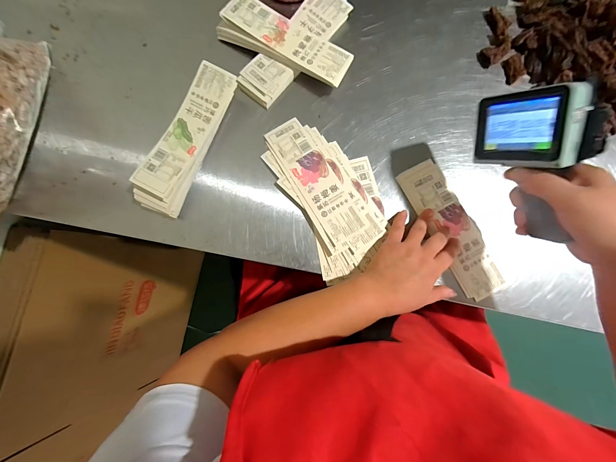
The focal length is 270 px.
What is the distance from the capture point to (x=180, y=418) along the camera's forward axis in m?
0.186

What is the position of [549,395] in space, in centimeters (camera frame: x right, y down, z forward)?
(49.7, 33.9, 56.4)

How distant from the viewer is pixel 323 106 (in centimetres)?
38.3

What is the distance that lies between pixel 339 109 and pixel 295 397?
1.159 ft

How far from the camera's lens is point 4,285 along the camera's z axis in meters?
0.390

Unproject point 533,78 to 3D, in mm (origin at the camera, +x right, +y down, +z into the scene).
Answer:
(320, -216, 389)

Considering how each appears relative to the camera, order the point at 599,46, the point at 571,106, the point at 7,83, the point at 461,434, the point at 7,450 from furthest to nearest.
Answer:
the point at 7,450, the point at 599,46, the point at 7,83, the point at 571,106, the point at 461,434

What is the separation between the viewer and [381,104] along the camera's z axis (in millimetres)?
395

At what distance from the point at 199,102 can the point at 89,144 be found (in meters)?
0.144

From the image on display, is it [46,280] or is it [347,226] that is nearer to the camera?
[347,226]

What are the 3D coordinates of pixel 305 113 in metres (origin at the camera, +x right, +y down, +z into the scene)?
(-0.004, -0.162, 0.377)

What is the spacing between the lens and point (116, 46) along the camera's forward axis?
0.349 m

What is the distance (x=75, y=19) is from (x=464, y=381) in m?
0.566

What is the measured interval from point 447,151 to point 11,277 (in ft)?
2.110

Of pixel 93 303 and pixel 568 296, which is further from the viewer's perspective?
pixel 93 303

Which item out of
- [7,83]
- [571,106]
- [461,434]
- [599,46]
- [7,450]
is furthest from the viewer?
[7,450]

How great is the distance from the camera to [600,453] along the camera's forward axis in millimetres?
150

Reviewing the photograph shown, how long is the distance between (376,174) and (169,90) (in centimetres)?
29.5

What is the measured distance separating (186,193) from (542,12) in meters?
0.545

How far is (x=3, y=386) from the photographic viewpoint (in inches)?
15.18

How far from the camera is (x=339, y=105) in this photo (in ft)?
1.267

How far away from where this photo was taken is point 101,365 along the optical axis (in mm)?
558

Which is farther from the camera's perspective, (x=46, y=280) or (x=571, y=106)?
(x=46, y=280)
